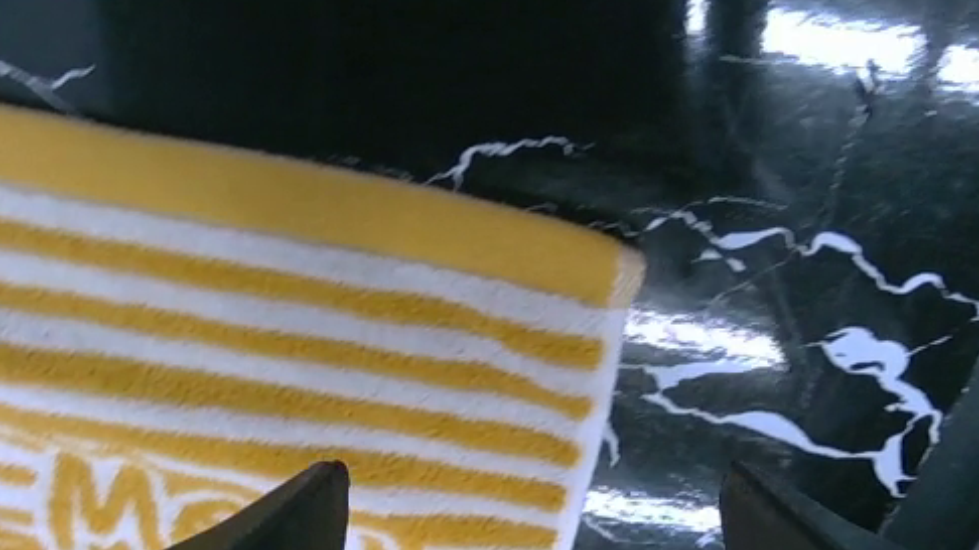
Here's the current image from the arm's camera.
Along where the gripper points, the separation between its tips and the striped towel at pixel <142, 327> is 5 cm.
The striped towel at pixel <142, 327> lies to the gripper's left.
